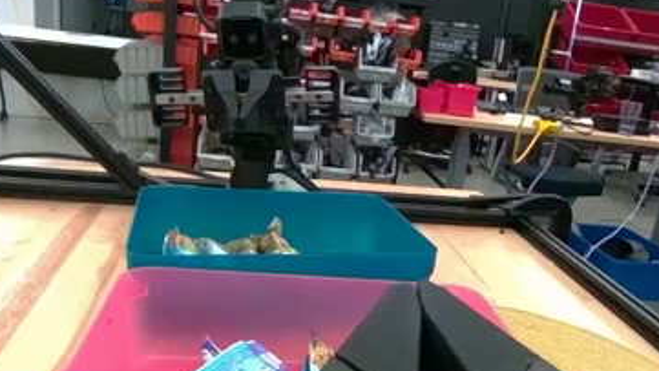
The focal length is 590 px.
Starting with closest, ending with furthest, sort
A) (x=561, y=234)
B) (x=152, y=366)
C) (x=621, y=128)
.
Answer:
(x=152, y=366) → (x=561, y=234) → (x=621, y=128)

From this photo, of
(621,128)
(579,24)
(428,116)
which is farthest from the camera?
(579,24)

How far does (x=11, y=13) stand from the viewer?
4107 mm

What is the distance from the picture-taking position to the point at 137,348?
0.41 metres

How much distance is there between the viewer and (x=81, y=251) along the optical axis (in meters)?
0.57

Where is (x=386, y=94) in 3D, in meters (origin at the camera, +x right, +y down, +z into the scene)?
(0.211, -0.335, 2.176)

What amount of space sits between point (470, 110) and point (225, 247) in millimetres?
1895

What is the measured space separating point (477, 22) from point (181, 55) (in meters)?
2.04

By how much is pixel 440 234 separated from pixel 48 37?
135.54 inches

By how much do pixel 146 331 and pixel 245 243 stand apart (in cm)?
17.6

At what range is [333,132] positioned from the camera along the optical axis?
7.591 feet

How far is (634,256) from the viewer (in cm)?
258.3

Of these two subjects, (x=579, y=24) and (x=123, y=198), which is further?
(x=579, y=24)

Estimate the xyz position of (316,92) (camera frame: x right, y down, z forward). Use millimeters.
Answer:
(-12, -94, 603)

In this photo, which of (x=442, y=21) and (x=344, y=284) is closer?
(x=344, y=284)

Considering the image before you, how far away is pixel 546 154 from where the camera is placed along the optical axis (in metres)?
2.85

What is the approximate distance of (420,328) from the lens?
0.277 ft

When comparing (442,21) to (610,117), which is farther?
(442,21)

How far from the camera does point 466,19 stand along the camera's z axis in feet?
11.97

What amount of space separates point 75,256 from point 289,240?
0.20 meters

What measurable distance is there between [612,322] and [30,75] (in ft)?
2.19

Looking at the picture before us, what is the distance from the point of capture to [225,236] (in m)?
0.60

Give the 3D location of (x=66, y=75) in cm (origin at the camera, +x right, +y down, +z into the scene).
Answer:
(-154.6, -64.4, 355.5)
